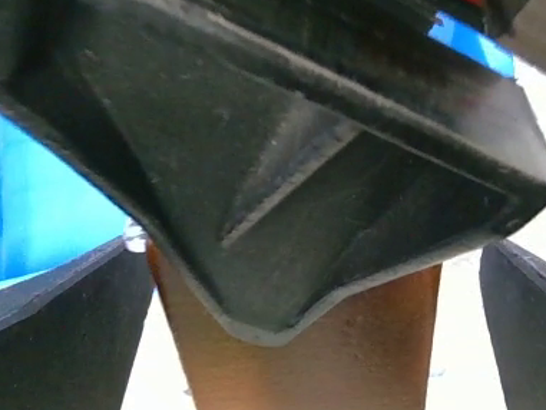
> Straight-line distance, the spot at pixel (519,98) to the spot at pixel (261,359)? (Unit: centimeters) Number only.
8.7
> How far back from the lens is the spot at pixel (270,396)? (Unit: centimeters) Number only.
14.0
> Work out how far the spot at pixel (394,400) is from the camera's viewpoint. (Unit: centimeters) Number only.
13.9
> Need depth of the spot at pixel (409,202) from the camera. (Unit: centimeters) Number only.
7.7
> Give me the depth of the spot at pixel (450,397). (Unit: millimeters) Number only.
289
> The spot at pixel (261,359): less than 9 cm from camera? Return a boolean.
False
